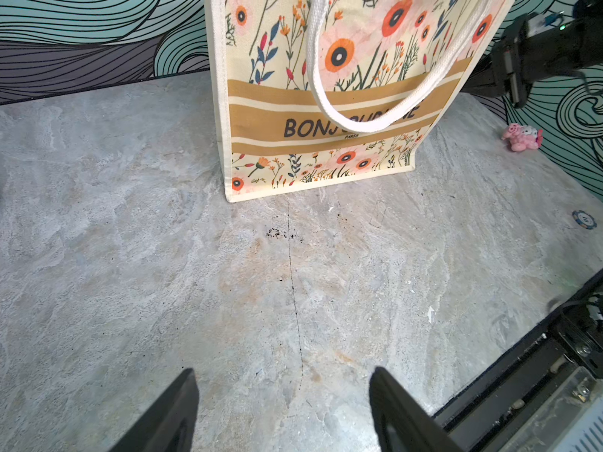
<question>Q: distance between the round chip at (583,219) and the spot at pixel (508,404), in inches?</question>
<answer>About 16 in.</answer>
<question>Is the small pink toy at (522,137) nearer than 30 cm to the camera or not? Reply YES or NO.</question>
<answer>NO</answer>
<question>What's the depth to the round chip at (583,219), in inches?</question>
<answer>That's 21 in.</answer>
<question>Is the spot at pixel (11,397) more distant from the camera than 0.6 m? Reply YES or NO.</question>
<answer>NO</answer>
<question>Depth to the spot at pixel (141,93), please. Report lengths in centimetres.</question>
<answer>50 cm from the camera.</answer>
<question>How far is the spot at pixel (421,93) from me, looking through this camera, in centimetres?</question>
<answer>Looks like 30 cm.</answer>
